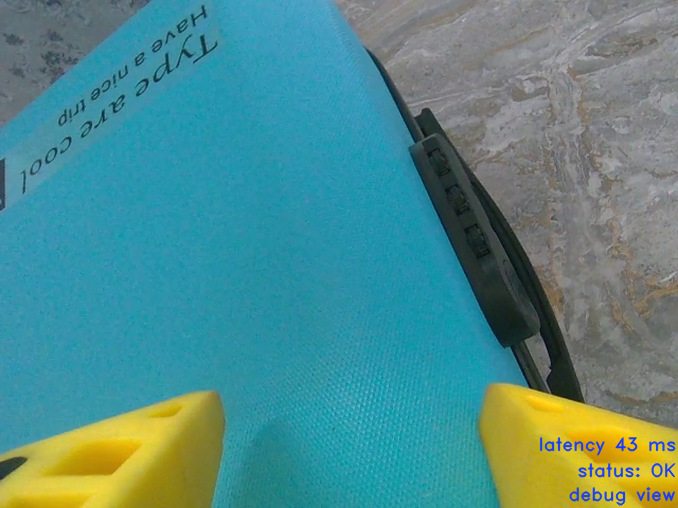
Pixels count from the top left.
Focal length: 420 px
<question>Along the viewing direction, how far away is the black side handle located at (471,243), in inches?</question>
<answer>about 5 in</answer>
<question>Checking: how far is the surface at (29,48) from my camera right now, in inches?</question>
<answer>about 15 in</answer>
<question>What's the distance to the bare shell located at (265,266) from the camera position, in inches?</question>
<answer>about 5 in</answer>
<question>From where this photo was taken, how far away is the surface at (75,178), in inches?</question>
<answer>about 7 in</answer>
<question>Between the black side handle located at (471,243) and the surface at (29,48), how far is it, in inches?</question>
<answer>about 18 in</answer>
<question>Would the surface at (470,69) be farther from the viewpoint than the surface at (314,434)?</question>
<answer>yes</answer>
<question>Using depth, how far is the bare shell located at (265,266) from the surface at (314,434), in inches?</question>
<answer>about 2 in</answer>
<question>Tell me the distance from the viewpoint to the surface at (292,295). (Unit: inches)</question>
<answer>about 5 in</answer>
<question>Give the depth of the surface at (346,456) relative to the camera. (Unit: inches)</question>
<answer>about 4 in</answer>
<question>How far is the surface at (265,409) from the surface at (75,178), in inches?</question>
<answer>about 5 in</answer>
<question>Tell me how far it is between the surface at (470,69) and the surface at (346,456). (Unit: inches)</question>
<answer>about 13 in</answer>
